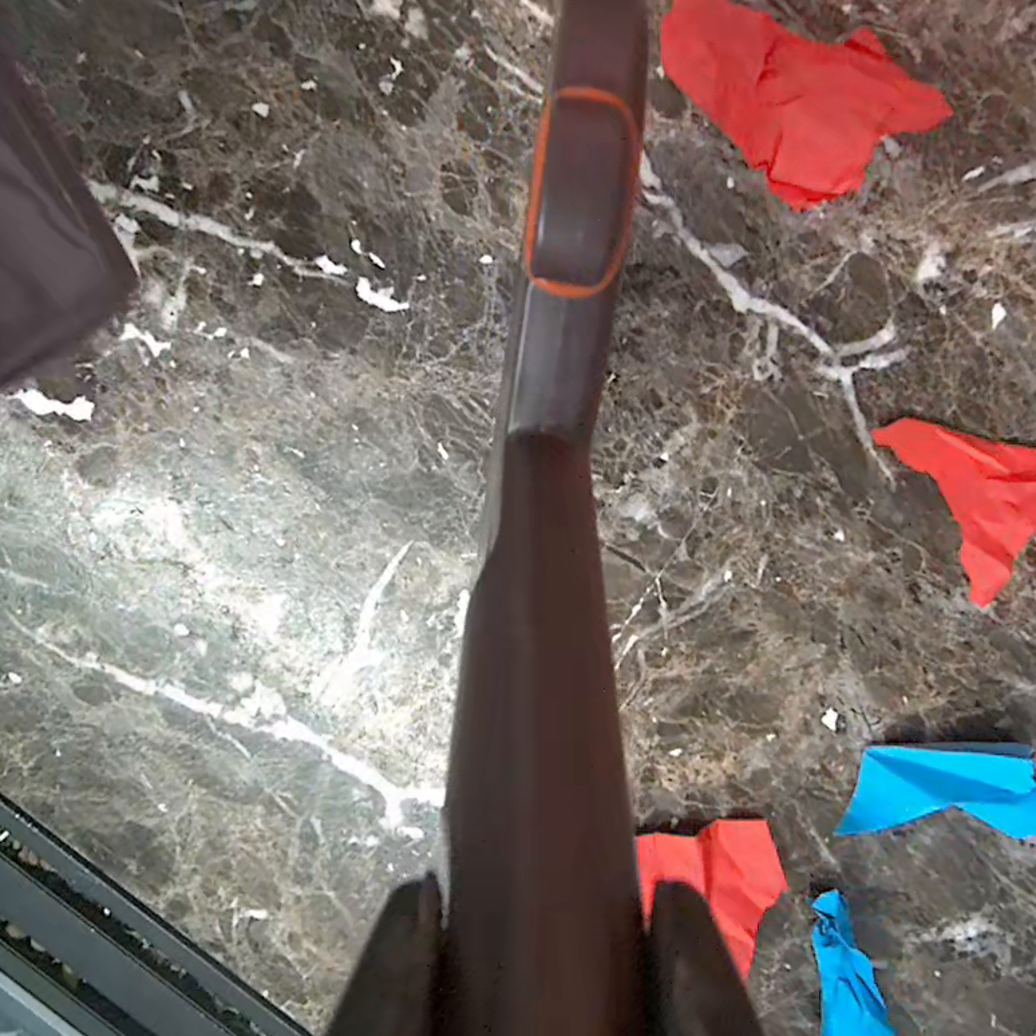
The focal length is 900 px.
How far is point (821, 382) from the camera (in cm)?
34.2
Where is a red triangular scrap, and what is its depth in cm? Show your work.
Pixel: (996, 479)
Endpoints: (902, 419), (1033, 532)
Apparent size = sqrt((1033 - 902)^2 + (532 - 419)^2) = 173 px
True size: about 6.6 cm
Distance = focal length * true size / apparent size = 900 * 6.6 / 173 = 34.3 cm
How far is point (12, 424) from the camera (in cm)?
35.8
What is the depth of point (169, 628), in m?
0.362
